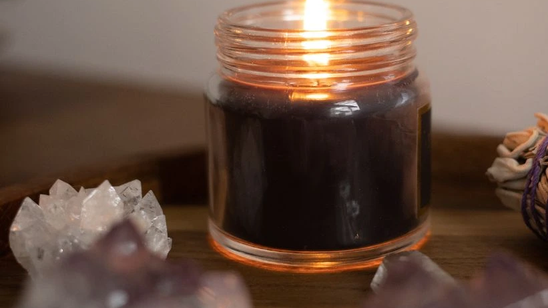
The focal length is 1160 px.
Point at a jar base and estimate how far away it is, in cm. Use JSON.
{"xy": [313, 257], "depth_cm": 36.4}
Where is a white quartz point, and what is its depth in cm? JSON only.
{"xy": [82, 221], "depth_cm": 34.7}
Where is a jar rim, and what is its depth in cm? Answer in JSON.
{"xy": [315, 52], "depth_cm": 36.0}
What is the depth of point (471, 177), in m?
0.440
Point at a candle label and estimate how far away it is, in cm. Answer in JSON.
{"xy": [424, 157], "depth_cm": 38.1}
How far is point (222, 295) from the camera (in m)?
0.290
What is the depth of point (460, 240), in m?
0.387
